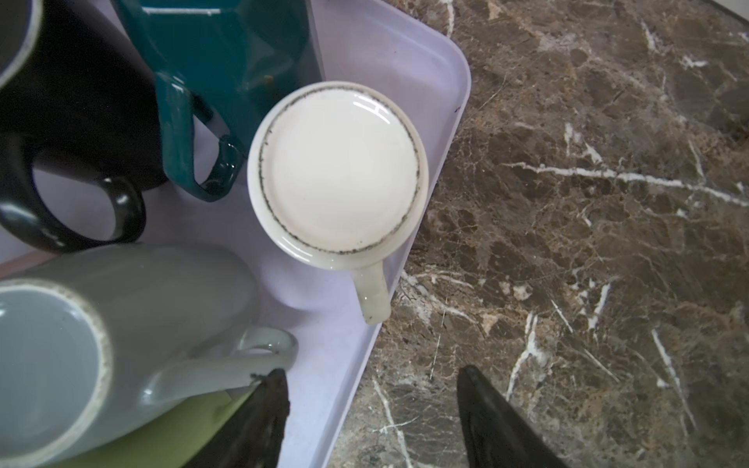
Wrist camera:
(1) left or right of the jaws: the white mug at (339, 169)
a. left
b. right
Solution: a
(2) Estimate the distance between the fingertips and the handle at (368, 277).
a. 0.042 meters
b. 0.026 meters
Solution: a
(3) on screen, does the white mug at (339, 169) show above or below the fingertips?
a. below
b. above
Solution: b
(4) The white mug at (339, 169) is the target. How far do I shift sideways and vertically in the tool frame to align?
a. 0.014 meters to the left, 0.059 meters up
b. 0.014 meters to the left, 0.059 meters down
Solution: a
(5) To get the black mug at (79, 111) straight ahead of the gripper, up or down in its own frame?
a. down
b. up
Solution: b
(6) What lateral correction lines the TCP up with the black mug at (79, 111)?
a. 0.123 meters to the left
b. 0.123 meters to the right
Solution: a
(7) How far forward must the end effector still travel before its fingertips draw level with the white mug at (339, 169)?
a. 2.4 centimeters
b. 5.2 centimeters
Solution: b
